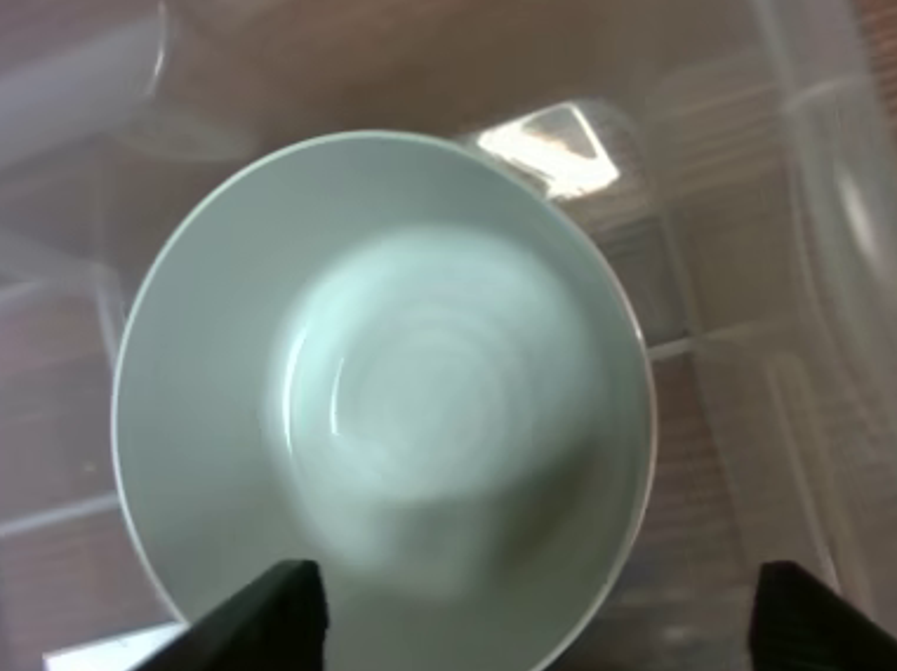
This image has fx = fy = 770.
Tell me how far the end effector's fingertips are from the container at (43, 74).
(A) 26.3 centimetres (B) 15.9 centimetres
A
